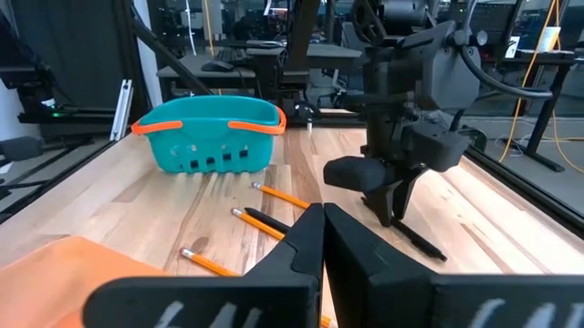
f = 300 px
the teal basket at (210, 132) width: 207 millimeters.
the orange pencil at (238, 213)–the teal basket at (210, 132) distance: 135 millimeters.
